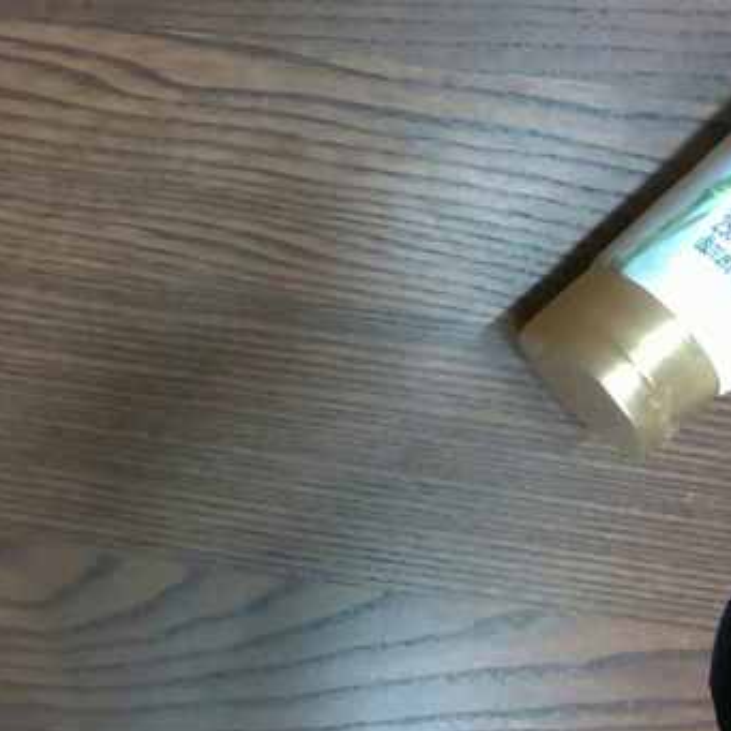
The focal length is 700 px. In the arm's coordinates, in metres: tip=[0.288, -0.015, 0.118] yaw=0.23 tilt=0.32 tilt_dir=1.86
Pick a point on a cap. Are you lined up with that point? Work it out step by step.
Cap: at (616, 354)
Going straight down, the gripper lands at: (345, 438)
Offset right in the image ~ 0.066 m
Offset up in the image ~ 0.032 m
Image right, in the arm's axes = (cos(yaw), sin(yaw)) = (cos(0.23), sin(0.23)) = (0.974, 0.228)
Image up, in the arm's axes = (-sin(yaw), cos(yaw)) = (-0.228, 0.974)
Move = offset right * image right + offset up * image up = 0.066 * (0.974, 0.228) + 0.032 * (-0.228, 0.974) = (0.057, 0.046) m
Goal = tip + move = (0.288, -0.015) + (0.057, 0.046) = (0.345, 0.031) m
Length of the move = sqrt(0.057**2 + 0.046**2) = 0.073 m
Lined up (within 0.02 m)? 0.073 >= 0.02, so no
